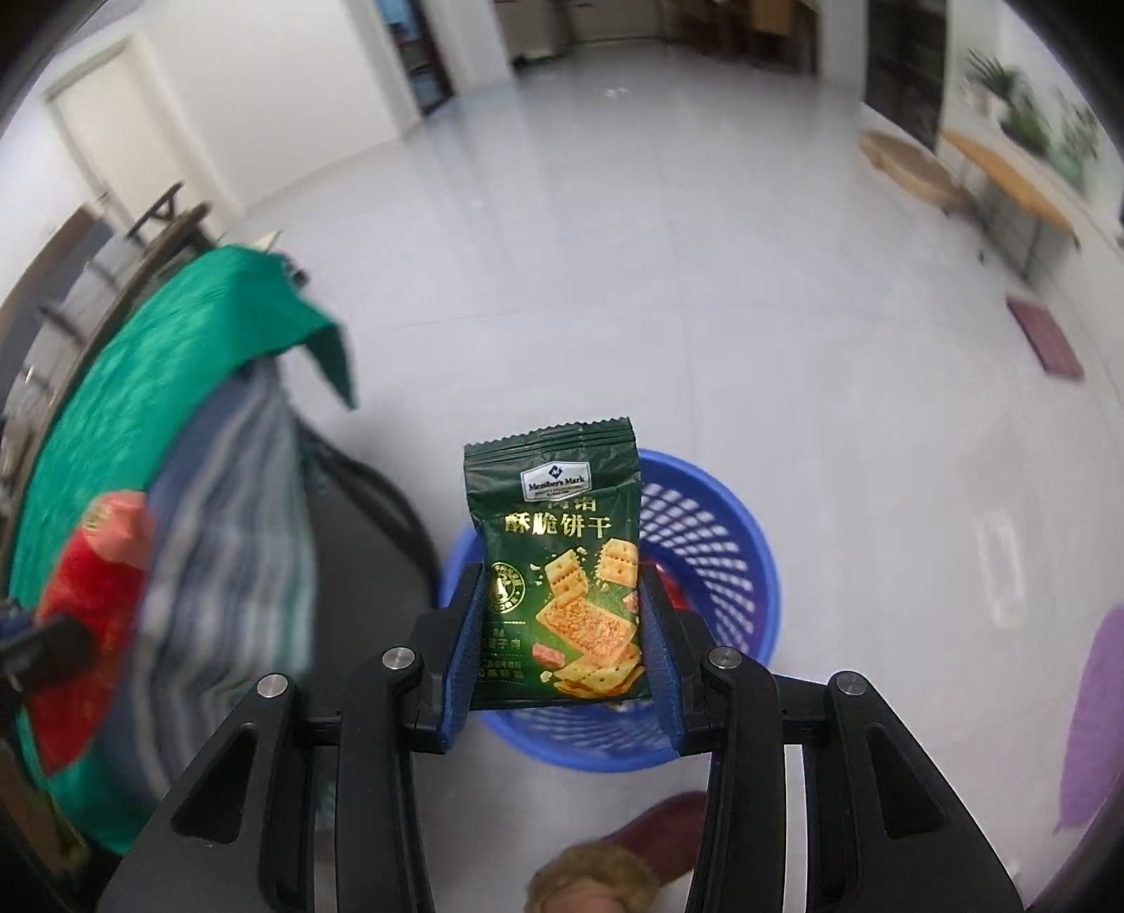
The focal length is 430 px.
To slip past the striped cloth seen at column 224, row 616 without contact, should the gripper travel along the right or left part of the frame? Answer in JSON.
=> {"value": "right"}
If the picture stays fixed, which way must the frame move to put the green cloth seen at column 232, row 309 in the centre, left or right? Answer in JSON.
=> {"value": "left"}
